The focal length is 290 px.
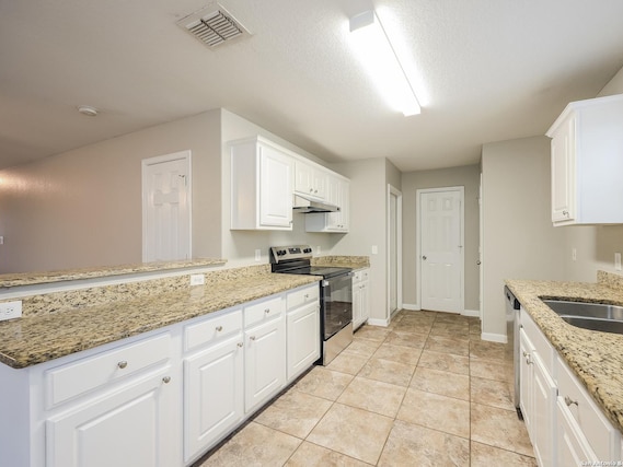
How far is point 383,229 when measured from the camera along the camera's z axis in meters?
4.11

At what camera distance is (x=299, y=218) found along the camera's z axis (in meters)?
3.91

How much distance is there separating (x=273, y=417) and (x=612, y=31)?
10.6 ft

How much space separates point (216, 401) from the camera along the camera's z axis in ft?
5.72

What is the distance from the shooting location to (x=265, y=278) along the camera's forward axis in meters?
2.82

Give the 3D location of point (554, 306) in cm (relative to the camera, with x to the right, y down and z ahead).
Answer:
(157, 47, 178)

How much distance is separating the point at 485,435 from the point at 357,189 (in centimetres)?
322

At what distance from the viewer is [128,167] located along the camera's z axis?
3377mm

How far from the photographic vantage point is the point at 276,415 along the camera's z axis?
213cm

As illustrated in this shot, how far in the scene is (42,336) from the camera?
1207 millimetres

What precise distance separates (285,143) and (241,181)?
1.09 metres

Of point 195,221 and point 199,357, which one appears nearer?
point 199,357

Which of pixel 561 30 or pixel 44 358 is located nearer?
pixel 44 358

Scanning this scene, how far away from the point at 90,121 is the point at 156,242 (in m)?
1.37

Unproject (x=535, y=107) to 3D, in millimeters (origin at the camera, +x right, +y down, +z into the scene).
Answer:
(2011, -1125, 2478)

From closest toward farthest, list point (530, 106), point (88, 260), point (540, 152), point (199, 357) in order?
point (199, 357)
point (530, 106)
point (540, 152)
point (88, 260)

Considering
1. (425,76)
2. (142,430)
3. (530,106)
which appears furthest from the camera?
(530,106)

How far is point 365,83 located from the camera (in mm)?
2160

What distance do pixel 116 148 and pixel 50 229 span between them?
194 cm

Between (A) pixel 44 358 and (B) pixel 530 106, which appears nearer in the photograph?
(A) pixel 44 358

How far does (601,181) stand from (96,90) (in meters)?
3.67

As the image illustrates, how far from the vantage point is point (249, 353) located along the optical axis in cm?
200

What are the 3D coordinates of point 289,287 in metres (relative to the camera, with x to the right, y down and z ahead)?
(-0.17, 0.44, 2.38)
